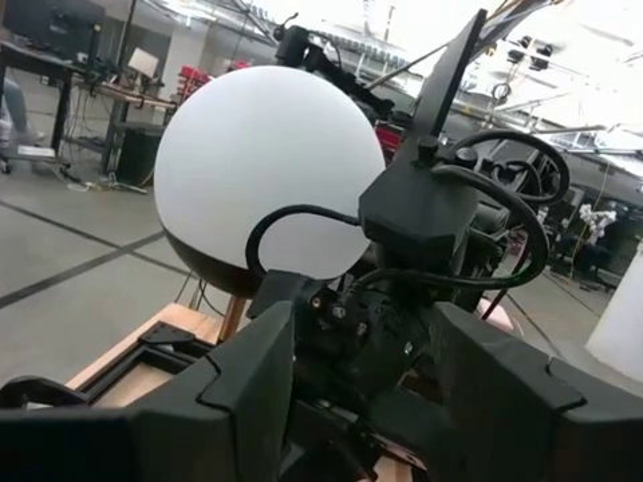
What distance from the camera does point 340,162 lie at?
1.109 feet

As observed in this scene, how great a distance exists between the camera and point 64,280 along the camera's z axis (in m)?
2.372

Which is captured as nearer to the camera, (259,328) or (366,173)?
(259,328)

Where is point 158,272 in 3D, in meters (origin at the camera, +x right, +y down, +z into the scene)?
(-1.064, 0.206, 2.835)

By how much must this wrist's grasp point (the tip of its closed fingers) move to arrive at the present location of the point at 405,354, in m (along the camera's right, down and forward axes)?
(0.037, 0.044, 0.137)

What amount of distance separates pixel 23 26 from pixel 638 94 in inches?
232.61

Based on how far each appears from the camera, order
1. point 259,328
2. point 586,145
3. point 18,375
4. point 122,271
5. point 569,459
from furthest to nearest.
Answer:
1. point 586,145
2. point 122,271
3. point 18,375
4. point 259,328
5. point 569,459

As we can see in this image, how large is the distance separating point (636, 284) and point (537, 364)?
172.68 inches

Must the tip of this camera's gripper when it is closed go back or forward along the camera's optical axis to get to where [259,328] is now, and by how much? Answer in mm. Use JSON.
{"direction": "back", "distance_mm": 22}

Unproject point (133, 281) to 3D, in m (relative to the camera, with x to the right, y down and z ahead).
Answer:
(-1.134, 0.246, 2.611)

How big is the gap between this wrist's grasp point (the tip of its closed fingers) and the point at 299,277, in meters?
0.137

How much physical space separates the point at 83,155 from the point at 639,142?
598.4 cm

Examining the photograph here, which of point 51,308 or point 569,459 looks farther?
point 51,308

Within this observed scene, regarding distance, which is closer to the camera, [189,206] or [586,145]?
[189,206]

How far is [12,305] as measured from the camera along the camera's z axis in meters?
2.010

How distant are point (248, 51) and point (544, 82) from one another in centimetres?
341.0

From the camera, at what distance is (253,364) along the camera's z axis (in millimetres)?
70

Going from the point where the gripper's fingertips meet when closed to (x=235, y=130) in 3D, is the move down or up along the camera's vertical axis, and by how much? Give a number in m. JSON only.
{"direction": "up", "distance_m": 0.103}

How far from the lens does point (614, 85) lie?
4607mm

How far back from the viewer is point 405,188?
245 mm

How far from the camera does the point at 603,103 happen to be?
4.809m

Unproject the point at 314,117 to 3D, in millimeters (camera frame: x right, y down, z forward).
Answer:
(-6, -96, 337)

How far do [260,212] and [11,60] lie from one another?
13.540 feet

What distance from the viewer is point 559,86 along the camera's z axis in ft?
15.960

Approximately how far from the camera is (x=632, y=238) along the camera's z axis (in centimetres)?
527.0

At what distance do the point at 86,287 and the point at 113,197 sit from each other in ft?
5.736

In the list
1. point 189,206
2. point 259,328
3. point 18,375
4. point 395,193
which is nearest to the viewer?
point 259,328
